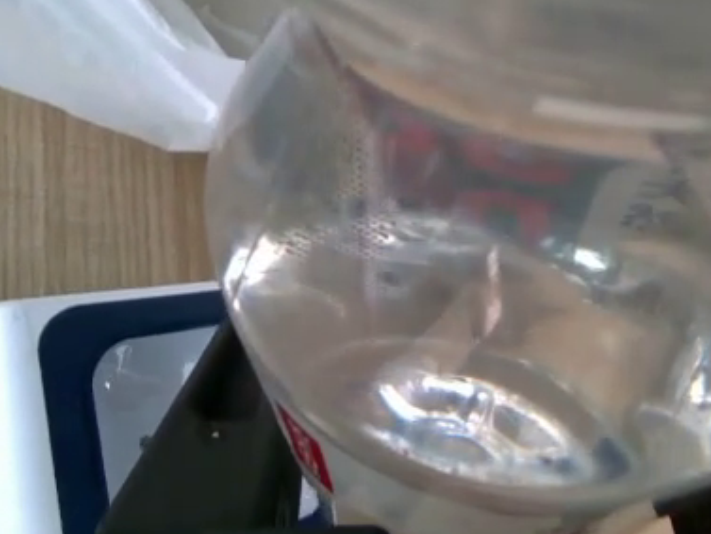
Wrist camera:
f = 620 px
3D dist the point at (49, 166) to the point at (110, 170) = 2.2 cm
3D dist the point at (129, 106) to the point at (195, 106) = 2.4 cm
3D dist the point at (121, 117) to the point at (108, 93) = 1.1 cm
depth reading for the point at (110, 170) = 25.5 cm
estimated depth of the point at (53, 33) = 20.1 cm
the point at (121, 117) depth estimate = 22.7 cm
depth to the point at (49, 166) = 24.0 cm
the point at (129, 106) depth (from camera) = 22.2 cm
